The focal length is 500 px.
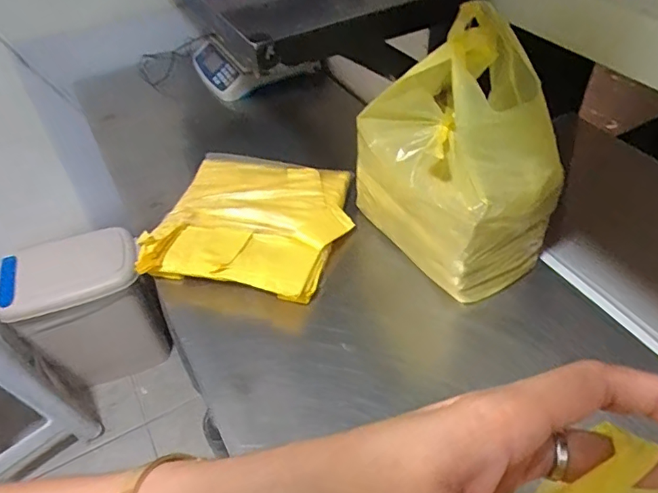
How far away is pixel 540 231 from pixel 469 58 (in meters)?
0.247

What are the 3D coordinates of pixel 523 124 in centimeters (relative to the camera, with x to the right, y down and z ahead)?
(19.6, -12.4, 50.7)

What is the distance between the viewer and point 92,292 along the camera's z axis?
117.1cm

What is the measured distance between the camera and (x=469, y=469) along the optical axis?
0.467 ft

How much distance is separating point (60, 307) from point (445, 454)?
1238 mm

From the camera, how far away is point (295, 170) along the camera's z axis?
2.565 ft

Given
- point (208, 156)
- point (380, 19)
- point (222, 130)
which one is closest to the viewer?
point (380, 19)

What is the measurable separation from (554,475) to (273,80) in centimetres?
96.9

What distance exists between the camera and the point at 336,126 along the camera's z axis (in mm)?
1316

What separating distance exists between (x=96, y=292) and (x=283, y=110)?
24.04 inches

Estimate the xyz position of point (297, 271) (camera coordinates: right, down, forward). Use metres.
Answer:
(-0.041, 0.032, 0.657)

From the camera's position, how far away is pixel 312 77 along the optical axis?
1096 millimetres

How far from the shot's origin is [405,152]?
60.3 cm

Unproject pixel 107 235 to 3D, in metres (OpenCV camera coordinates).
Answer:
(-0.607, -0.030, 1.374)

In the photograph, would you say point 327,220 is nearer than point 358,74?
Yes

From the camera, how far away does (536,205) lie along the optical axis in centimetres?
57.0

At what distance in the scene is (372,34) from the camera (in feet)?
2.036

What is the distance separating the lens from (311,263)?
2.189ft

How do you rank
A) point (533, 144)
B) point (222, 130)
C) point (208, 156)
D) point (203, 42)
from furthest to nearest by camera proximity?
point (222, 130)
point (203, 42)
point (208, 156)
point (533, 144)

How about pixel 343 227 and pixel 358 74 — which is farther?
pixel 358 74

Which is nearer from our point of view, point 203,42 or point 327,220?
point 327,220

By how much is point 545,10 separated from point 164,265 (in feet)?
1.844

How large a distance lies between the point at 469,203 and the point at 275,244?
28.1 cm
